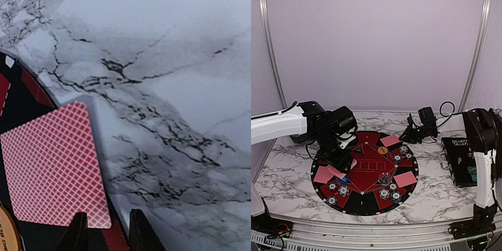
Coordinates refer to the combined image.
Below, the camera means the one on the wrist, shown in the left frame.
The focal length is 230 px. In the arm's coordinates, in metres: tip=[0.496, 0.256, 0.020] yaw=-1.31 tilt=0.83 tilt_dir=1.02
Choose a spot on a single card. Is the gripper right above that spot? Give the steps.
Single card: at (53, 166)
Spot straight below the gripper: (117, 217)
Gap right in the image ≈ -0.042 m
Gap up in the image ≈ 0.021 m
Image right, in the arm's axes = (cos(yaw), sin(yaw)) = (cos(-1.31), sin(-1.31)) = (0.258, -0.966)
Image up, in the arm's axes = (-sin(yaw), cos(yaw)) = (0.966, 0.258)
Move = gap right × image right + gap up × image up = -0.042 × (0.258, -0.966) + 0.021 × (0.966, 0.258) = (0.009, 0.046) m
Goal = tip + move = (0.496, 0.256) + (0.009, 0.046) = (0.505, 0.302) m
Distance to move = √(0.009² + 0.046²) = 0.047 m
Lined up (within 0.02 m)? 0.047 ≥ 0.02, so no
